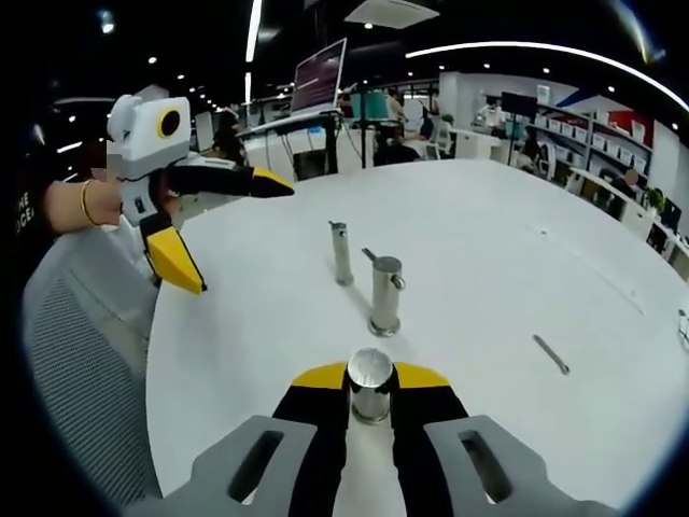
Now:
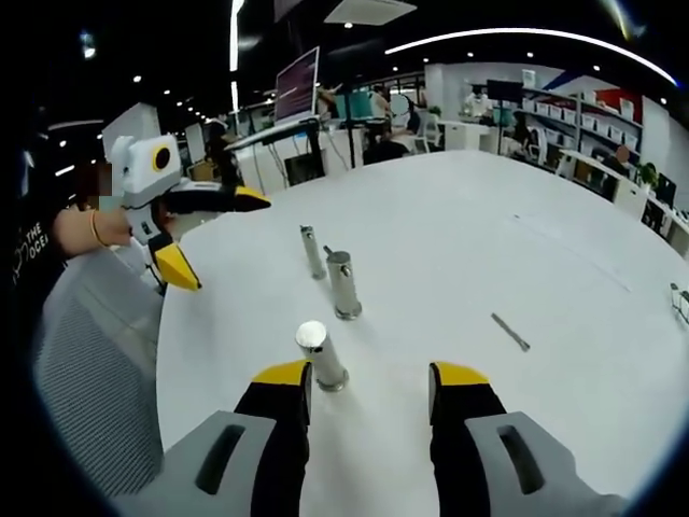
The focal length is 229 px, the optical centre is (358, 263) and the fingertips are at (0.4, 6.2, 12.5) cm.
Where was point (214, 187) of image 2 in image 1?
[228, 166]
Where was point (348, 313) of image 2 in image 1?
[384, 329]
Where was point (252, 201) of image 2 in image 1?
[272, 186]
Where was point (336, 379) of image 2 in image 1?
[377, 413]
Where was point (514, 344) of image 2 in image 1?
[555, 367]
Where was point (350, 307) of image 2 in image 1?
[388, 323]
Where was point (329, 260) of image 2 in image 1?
[375, 267]
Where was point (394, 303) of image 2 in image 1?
[435, 318]
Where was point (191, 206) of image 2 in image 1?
[198, 185]
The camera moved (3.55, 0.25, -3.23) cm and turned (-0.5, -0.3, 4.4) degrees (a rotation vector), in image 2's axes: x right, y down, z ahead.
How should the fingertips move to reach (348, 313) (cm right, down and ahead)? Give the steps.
In image 1: (384, 329)
Lens distortion: small
Without the rotation = (384, 329) rotated by (0.5, 0.3, -4.4) degrees = (390, 325)
Parallax in x = 390 - 348 = 42 px
Pixels from centre = 390 - 358 = 32 px
Depth = (focal length · move right - pixels from centre · move ahead) / parallax = (229 · 3.55 - 32 · (-3.23)) / 42 = (812.95 - (-103.36)) / 42 = 916.31 / 42 = 21.8 cm
Right of the camera = (x - centre x) · depth / focal length = (348 - 358) · 21.8 / 229 = -1.0 cm
Down from the camera = (y - centre y) · depth / focal length = (313 - 263) · 21.8 / 229 = 4.8 cm
Offset = (right, down, depth) - fingertips = (-1.0, 4.8, 21.8) - (0.4, 6.2, 12.5) = (-1.4, -1.4, 9.3) cm
Would closing now pinch that exact spot? no
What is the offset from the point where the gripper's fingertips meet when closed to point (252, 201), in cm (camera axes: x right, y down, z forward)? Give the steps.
In image 1: (272, 186)
Lens distortion: too large to triangulate
Depth ≈ 24.2 cm
Right of the camera ≈ -12.5 cm
Down from the camera ≈ -7.3 cm
Offset = (right, down, depth) - fingertips = (-12.5, -7.3, 24.2) - (0.4, 6.2, 12.5) = (-12.9, -13.5, 11.7) cm
Would closing now pinch that exact spot? no
